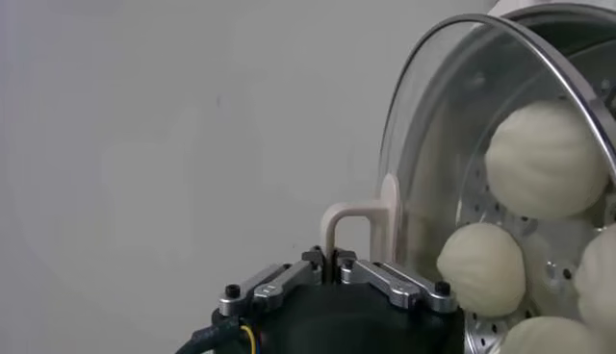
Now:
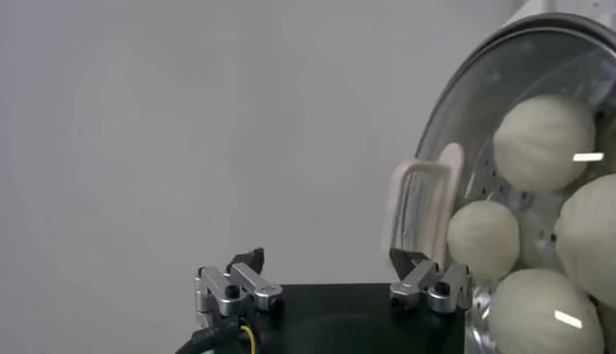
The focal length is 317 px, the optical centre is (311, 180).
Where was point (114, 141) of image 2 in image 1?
[62, 182]
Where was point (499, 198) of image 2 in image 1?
[494, 219]
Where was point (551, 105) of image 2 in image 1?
[556, 116]
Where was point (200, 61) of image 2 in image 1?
[149, 82]
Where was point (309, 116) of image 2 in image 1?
[278, 131]
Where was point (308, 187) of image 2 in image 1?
[285, 208]
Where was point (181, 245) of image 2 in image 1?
[152, 287]
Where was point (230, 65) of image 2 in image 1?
[184, 84]
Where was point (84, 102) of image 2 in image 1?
[21, 141]
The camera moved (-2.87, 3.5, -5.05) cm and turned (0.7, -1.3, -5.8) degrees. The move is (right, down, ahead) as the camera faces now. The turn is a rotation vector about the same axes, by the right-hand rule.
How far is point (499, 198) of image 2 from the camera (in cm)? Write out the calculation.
In image 1: (494, 219)
Lens distortion: small
With the camera's turn undone = (494, 219) rotated by (-0.7, 1.3, 5.8) degrees = (499, 242)
Parallax in y = 242 − 198 = 44 px
Pixels from centre = 242 − 180 = 62 px
Depth = (focal length × move down − pixels from centre × move ahead) ÷ parallax = (317 × 3.5 − 62 × (-5.05)) ÷ 44 = (1109.5 − (-313.1)) ÷ 44 = 1422.6 ÷ 44 = 32.3 cm
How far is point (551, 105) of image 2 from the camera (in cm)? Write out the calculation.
In image 1: (556, 116)
Lens distortion: small
With the camera's turn undone = (556, 116) rotated by (-0.7, 1.3, 5.8) degrees = (572, 145)
Parallax in y = 145 − 105 = 40 px
Pixels from centre = 145 − 180 = -35 px
Depth = (focal length × move down − pixels from centre × move ahead) ÷ parallax = (317 × 3.5 − (-35) × (-5.05)) ÷ 40 = (1109.5 − 176.75) ÷ 40 = 932.75 ÷ 40 = 23.3 cm
